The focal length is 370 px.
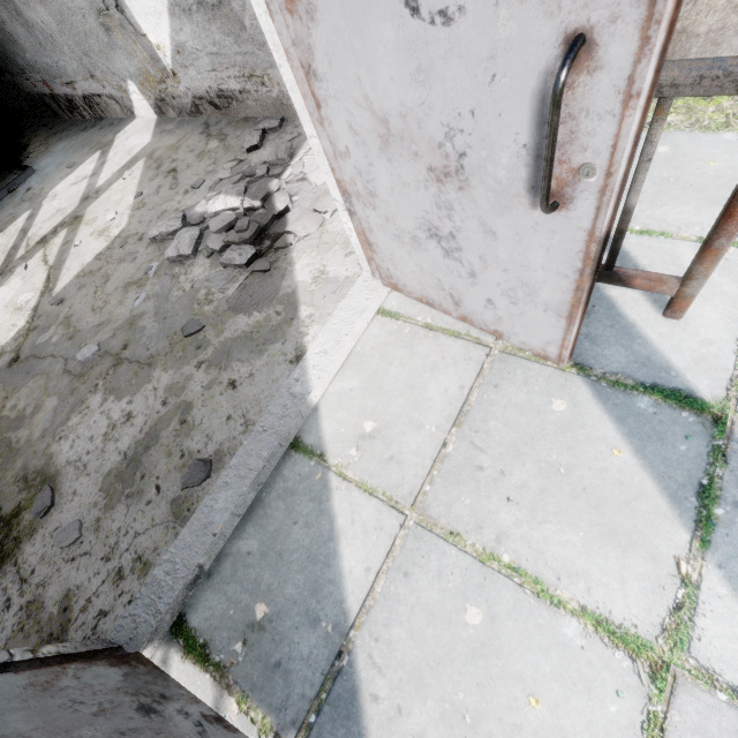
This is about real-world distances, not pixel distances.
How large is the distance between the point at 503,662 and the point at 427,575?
1.26 ft

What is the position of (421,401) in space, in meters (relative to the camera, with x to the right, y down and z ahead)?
(0.28, 0.18, 2.00)

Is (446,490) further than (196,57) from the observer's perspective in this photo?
No

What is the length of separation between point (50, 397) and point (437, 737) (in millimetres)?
3243

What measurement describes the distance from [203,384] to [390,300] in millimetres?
1338

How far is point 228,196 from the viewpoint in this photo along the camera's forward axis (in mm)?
3346

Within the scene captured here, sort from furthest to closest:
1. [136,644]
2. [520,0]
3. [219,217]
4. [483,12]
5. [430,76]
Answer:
1. [219,217]
2. [136,644]
3. [430,76]
4. [483,12]
5. [520,0]

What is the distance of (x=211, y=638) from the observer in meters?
1.71

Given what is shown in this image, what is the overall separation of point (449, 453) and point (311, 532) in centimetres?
78

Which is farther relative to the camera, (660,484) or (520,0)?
(660,484)

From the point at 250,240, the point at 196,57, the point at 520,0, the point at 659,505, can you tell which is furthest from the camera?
the point at 196,57

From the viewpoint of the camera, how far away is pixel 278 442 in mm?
2018

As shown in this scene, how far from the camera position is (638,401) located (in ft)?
5.54

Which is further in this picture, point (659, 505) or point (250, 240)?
point (250, 240)

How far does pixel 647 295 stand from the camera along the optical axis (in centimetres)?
193

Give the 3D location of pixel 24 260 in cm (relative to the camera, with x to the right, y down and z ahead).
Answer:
(-392, -124, 420)

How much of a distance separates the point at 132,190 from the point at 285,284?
3.09 meters

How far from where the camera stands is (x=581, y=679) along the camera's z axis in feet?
4.24

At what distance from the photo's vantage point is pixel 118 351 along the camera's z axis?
9.33 ft

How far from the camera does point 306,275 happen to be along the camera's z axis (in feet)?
8.71

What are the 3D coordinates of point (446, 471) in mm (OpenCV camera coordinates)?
(376, 493, 1781)

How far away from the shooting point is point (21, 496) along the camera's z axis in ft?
7.77

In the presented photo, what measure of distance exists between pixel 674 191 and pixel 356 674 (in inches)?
120
